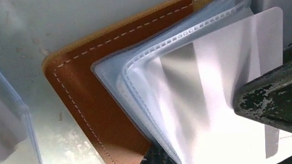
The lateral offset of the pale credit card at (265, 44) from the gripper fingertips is 4.4 cm right.
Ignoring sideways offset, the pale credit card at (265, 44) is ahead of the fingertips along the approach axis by 1.3 cm.
